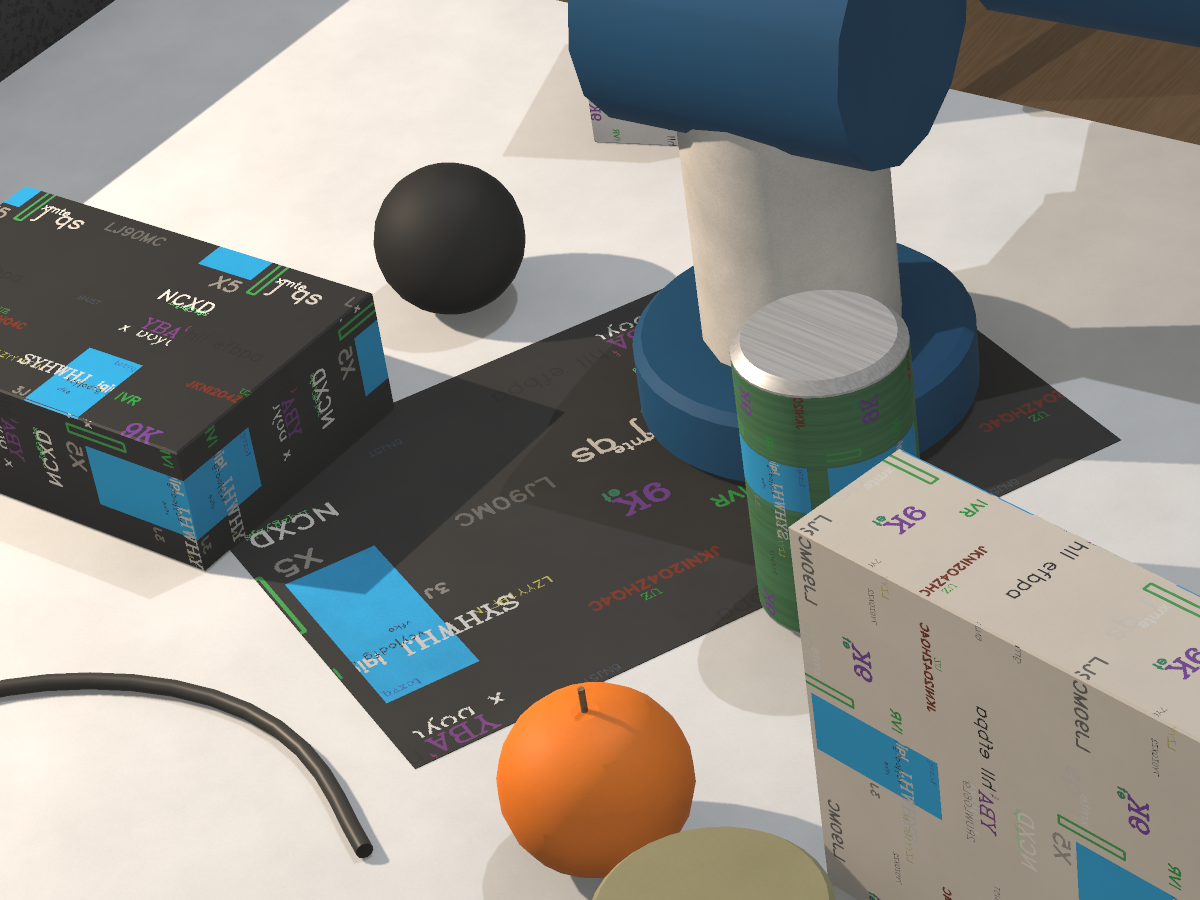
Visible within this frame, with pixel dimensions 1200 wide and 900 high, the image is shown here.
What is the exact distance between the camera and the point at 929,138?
1.572m

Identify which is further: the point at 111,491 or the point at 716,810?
the point at 111,491

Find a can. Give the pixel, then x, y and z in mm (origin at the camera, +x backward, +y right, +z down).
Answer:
(815, 415), at (-1221, 78, -12)

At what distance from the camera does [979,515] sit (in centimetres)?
108.3

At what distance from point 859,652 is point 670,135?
54.0cm

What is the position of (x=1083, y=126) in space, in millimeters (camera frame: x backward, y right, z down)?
(-1564, 223, -149)

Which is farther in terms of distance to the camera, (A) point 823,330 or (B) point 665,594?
(B) point 665,594

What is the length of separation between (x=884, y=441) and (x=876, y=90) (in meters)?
0.139

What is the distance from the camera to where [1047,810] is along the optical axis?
106.1 centimetres

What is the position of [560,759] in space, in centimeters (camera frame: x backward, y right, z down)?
(-116.4, -1.4, 10.6)

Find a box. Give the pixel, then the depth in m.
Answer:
(170, 377), 1.380 m

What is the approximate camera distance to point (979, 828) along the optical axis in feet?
3.593

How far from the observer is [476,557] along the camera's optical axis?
1.358 m

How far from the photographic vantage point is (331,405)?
1411 millimetres

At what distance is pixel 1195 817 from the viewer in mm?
1005

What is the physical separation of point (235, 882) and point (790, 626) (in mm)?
232

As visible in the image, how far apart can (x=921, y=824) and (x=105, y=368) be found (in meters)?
0.440

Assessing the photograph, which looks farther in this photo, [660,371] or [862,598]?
[660,371]

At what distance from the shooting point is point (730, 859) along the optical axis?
3.374 feet
